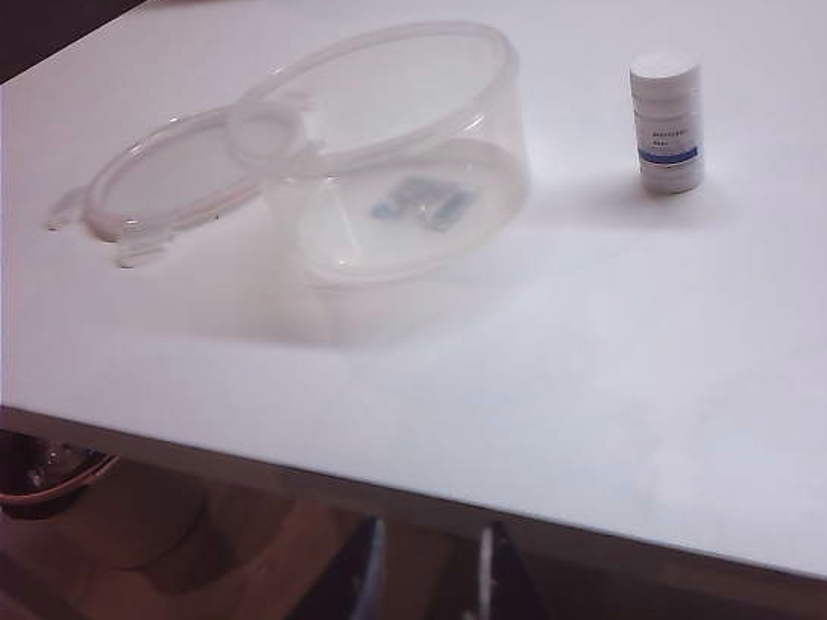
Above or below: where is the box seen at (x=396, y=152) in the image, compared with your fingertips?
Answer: above
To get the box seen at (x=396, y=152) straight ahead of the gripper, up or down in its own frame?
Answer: down
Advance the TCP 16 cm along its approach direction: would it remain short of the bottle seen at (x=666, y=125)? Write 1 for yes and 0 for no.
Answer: 1
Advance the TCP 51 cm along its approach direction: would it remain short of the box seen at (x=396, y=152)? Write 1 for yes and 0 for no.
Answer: 0
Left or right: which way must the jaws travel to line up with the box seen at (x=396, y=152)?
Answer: left
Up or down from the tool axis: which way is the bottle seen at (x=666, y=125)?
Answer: down
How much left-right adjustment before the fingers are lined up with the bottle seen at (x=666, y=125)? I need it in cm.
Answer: right by 8.5
